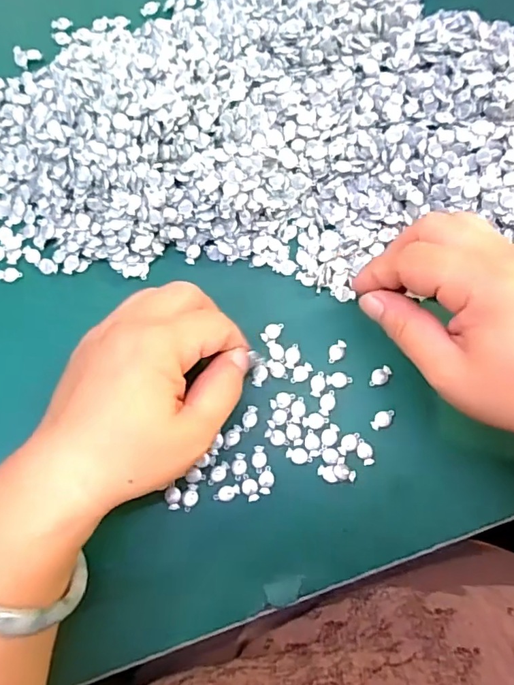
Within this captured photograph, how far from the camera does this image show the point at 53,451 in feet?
0.69

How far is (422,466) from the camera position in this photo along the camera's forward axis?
0.27 metres

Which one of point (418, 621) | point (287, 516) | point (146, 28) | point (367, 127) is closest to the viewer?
point (418, 621)

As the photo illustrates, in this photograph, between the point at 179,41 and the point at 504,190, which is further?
the point at 179,41

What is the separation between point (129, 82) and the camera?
291 mm

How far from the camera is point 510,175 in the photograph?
0.28 metres

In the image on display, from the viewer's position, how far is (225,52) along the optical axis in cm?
29.8

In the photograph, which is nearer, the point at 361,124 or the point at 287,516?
the point at 287,516

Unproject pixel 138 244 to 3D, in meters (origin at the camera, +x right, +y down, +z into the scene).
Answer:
(-0.069, -0.058, 0.295)

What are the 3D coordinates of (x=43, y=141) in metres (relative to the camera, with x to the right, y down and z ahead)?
(-0.127, -0.120, 0.300)

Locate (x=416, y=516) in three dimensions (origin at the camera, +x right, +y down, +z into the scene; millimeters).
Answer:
(86, 93, 268)

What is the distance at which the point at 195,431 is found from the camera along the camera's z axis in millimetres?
219

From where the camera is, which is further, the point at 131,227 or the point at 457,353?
the point at 131,227

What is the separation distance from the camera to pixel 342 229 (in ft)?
0.97

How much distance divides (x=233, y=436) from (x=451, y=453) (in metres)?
0.12

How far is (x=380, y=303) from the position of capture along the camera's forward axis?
238 mm

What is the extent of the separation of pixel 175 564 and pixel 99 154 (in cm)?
23.0

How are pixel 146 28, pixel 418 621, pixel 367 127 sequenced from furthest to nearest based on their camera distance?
pixel 146 28 → pixel 367 127 → pixel 418 621

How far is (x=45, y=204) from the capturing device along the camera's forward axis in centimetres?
30.3

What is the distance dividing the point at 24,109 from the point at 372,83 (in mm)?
219

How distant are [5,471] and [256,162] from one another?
0.20 meters

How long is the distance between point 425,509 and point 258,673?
0.12 meters

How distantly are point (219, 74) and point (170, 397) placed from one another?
0.660 feet
